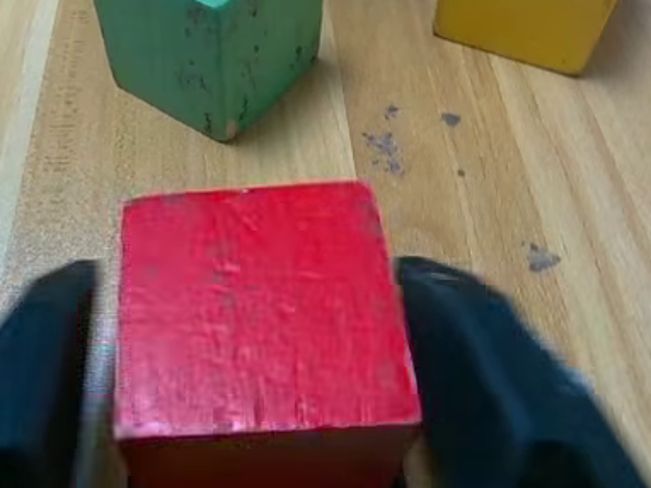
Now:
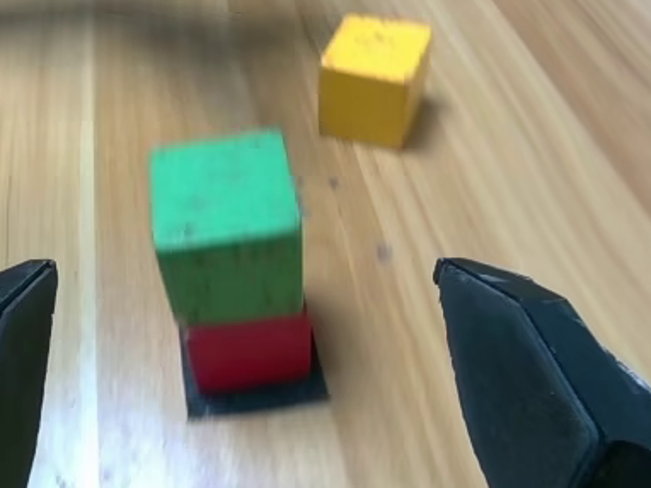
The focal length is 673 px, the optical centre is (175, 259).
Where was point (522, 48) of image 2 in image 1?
out of view
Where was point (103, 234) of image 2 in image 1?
[41, 162]
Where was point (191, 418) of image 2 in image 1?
out of view
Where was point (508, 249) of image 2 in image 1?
out of view
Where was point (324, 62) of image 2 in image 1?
out of view
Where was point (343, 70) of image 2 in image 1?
out of view
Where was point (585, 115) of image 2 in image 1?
out of view
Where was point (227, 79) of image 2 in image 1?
out of view
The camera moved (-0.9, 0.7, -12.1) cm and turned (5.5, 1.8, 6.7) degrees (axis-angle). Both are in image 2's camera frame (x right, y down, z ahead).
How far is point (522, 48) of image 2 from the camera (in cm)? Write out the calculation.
In image 1: out of view, so can't triangulate
Estimated depth ≈ 32.8 cm
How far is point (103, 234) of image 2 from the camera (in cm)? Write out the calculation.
In image 1: (41, 162)
Lens distortion: small
Corrected for the turn = (41, 162) rotated by (-5.5, -1.8, -6.7) degrees = (13, 244)
Shift in x = 13 - 103 = -90 px
Pixels from centre = 13 - 175 = -162 px
Depth = (focal length * move right - pixels from centre * move ahead) / shift = (673 * (-0.9) - (-162) * (-12.1)) / (-90) = (-605.7 - 1960.2) / (-90) = -2565.9 / (-90) = 28.5 cm
